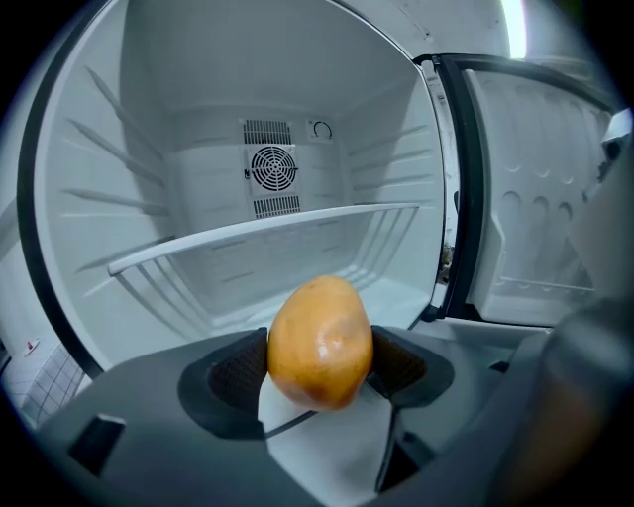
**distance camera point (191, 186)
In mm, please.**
176 millimetres

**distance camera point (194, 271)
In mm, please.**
203 millimetres

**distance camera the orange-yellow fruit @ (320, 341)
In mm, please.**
63 millimetres

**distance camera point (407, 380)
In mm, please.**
47 millimetres

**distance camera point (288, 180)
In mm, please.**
258 millimetres

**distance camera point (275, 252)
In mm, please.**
280 millimetres

